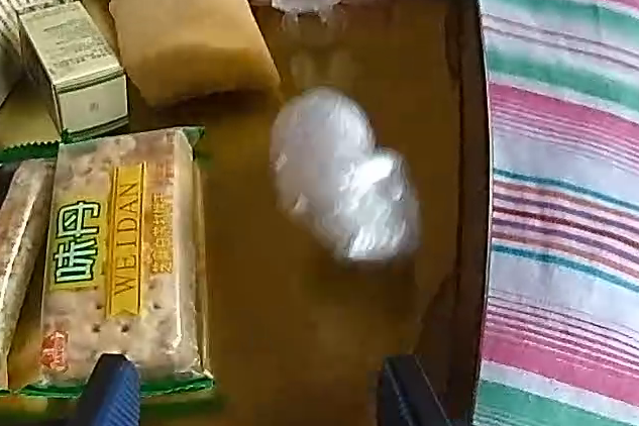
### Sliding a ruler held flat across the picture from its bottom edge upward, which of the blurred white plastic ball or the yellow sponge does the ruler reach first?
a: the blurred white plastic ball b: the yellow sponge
a

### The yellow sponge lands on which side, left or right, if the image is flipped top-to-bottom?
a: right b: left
b

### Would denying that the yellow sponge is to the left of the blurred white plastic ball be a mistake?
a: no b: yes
b

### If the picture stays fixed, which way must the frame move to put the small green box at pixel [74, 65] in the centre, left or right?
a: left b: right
a

